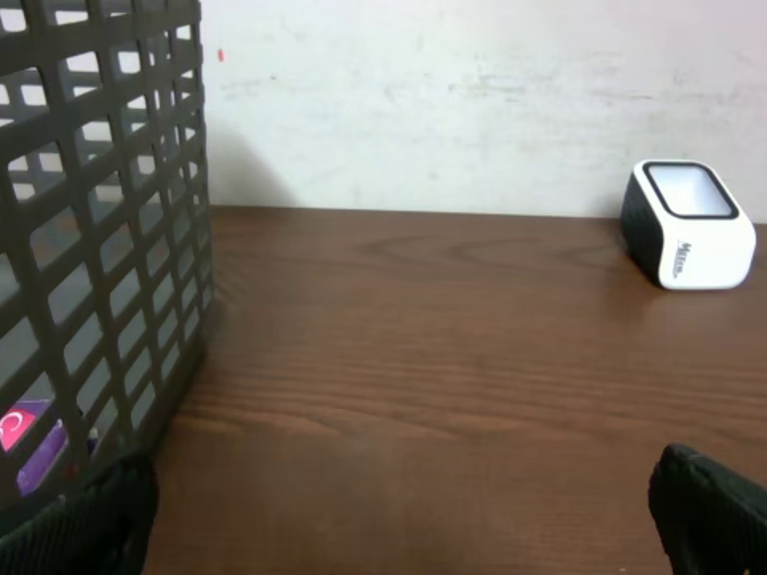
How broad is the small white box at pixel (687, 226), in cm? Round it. Probably around 12 cm.
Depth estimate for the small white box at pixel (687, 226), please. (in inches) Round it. 18 in.
